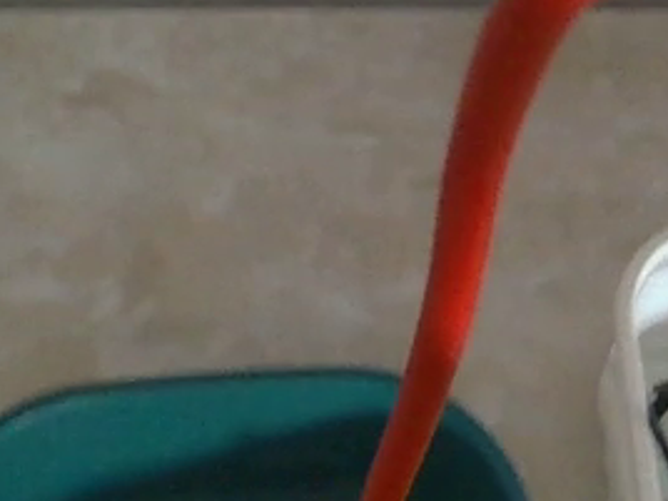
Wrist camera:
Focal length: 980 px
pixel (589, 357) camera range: 37 centimeters.
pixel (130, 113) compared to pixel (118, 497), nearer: Pixel (118, 497).
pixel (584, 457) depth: 35 centimeters.
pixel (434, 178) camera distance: 42 centimeters.
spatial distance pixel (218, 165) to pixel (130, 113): 5 centimeters.
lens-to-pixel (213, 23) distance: 47 centimeters.
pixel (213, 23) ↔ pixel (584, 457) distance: 26 centimeters.
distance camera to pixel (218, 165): 42 centimeters.
